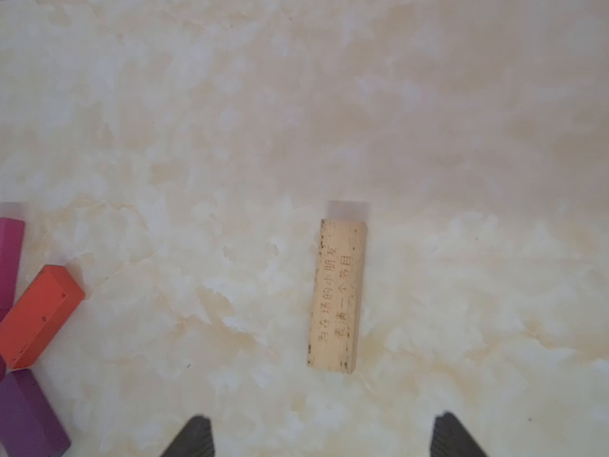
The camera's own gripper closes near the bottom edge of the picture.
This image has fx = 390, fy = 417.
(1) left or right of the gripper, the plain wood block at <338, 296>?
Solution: Right
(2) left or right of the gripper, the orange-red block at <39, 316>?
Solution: Left
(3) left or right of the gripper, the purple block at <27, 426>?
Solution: Left
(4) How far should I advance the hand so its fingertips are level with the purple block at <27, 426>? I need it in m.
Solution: Approx. 0.099 m
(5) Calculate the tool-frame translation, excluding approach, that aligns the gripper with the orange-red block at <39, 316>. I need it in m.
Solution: Left: 0.183 m, down: 0.080 m
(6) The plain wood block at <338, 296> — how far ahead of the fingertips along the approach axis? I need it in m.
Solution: Approx. 0.107 m
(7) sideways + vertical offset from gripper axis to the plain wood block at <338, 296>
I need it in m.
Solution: Right: 0.012 m, down: 0.041 m
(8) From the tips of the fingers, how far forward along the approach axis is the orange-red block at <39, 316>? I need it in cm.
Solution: Approx. 13.6 cm
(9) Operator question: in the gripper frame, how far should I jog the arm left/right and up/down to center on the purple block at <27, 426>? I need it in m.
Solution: Left: 0.183 m, down: 0.132 m
